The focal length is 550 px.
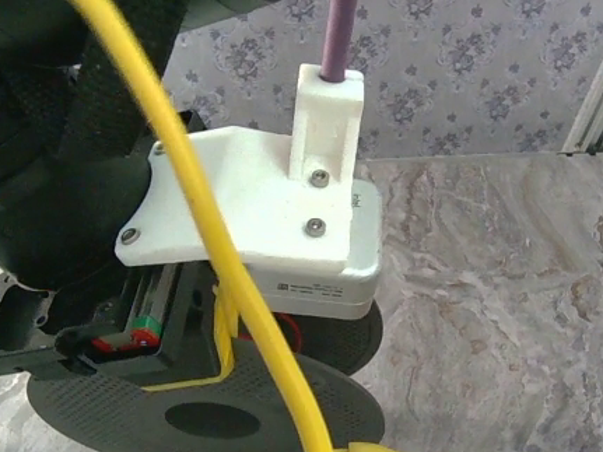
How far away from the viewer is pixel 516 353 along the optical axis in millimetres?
448

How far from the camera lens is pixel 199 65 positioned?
0.581m

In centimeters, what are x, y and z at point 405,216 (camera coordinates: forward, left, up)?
(55.7, -10.7, 1.0)

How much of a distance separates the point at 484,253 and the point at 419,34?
9.25 inches

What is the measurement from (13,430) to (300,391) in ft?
1.452

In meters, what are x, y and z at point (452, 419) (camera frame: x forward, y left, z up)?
(0.412, -0.119, -0.152)

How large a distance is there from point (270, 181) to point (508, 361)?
35.9 cm

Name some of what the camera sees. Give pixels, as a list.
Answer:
- spool (244, 413)
- yellow cable (224, 238)

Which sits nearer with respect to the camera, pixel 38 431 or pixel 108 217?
pixel 108 217

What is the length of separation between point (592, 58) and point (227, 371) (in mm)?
581

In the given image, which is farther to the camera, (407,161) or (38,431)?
(407,161)

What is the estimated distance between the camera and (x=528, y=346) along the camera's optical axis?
1.483 feet

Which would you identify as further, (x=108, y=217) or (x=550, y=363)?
(x=550, y=363)

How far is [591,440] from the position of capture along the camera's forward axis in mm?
396

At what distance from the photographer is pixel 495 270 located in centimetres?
50.7

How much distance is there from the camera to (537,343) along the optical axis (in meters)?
0.454

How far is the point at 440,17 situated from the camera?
1.815 ft

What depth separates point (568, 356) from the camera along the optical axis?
444mm
